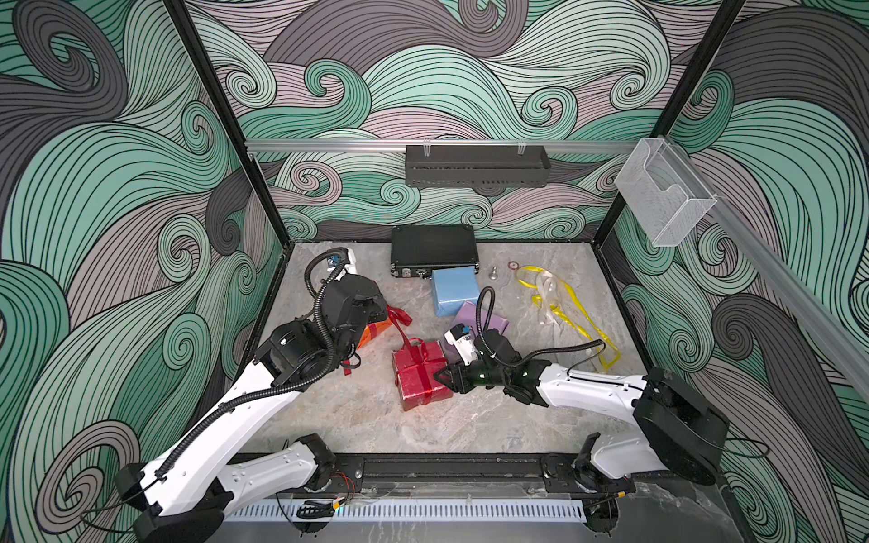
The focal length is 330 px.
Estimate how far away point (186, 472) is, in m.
0.374
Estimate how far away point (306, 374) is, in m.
0.419
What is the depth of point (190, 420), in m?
0.778
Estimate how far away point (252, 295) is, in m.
1.058
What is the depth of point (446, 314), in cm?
100.8
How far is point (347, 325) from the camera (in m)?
0.465
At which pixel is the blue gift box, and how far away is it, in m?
(455, 287), 1.009 m
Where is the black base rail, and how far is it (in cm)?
(369, 467), 77.8 cm
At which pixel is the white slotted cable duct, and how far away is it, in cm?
(522, 510), 70.8 cm
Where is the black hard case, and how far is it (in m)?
(419, 250), 1.143 m
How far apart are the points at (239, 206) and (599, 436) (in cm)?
110.2
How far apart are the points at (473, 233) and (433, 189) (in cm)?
22.7
